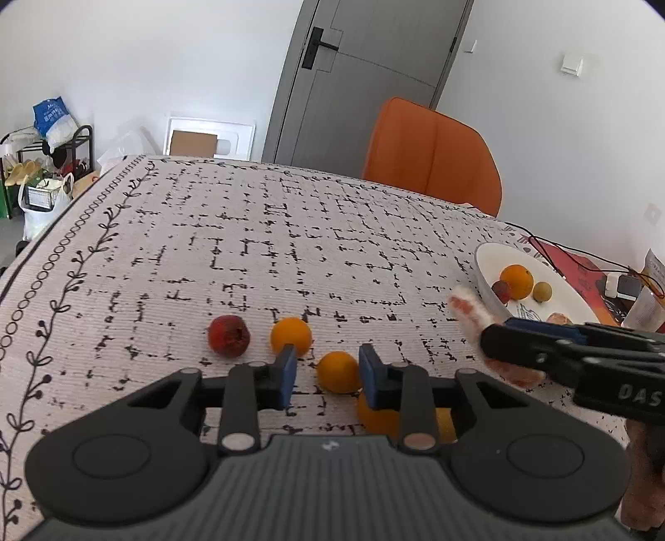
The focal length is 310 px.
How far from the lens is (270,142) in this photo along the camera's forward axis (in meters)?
1.492

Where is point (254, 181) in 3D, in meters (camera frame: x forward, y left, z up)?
(0.364, 0.094, 0.119)

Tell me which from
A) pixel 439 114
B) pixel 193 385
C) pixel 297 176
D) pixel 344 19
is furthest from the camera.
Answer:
pixel 344 19

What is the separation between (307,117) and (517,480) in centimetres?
166.1

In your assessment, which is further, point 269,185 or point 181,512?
point 269,185

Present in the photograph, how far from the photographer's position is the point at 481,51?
3.699ft

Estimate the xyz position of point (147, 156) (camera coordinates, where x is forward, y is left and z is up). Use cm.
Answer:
(35.8, 25.9, 17.2)

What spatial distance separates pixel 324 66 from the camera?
1.290 m

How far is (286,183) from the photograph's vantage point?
38.4cm

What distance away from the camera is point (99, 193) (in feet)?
0.840

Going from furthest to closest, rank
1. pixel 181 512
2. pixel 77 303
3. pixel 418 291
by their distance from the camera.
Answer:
pixel 418 291, pixel 77 303, pixel 181 512

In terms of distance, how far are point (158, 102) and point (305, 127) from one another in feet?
2.603

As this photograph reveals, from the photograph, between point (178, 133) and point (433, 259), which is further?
point (178, 133)

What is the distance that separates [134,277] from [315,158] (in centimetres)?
155.4

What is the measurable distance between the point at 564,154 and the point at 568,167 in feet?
0.173

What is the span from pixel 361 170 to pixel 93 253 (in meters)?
1.646

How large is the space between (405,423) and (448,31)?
1.938 m

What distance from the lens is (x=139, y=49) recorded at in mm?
991

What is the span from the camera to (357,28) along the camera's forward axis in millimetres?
1175

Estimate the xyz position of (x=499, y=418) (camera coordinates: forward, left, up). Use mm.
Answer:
(62, -41, -34)

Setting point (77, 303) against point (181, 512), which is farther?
point (77, 303)

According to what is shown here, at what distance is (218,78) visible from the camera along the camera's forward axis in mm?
1223

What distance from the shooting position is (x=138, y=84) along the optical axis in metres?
1.111
